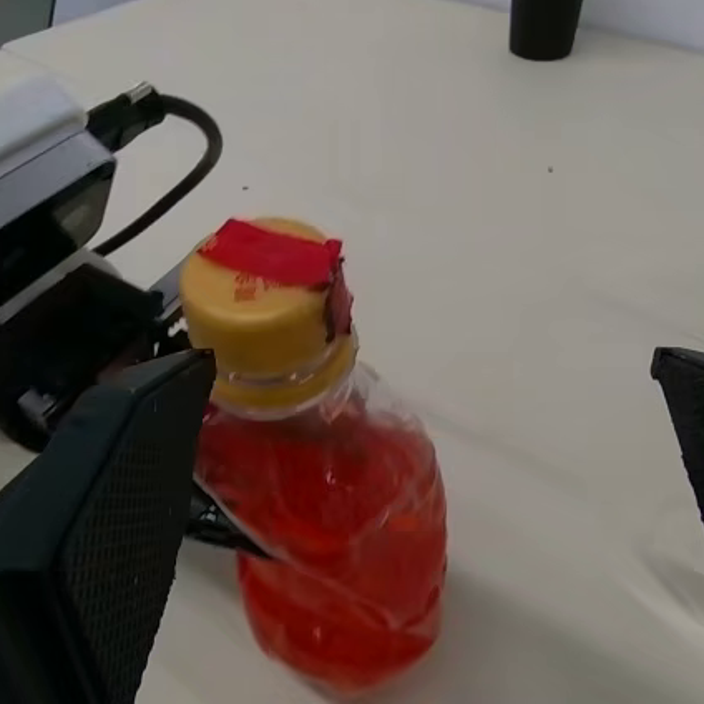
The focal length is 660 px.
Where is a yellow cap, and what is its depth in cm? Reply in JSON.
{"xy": [263, 326], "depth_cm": 11.6}
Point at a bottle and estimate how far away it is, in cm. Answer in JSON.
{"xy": [317, 462], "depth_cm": 14.3}
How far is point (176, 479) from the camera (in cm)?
8.6
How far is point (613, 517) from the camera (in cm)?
28.2
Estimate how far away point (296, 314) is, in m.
0.118
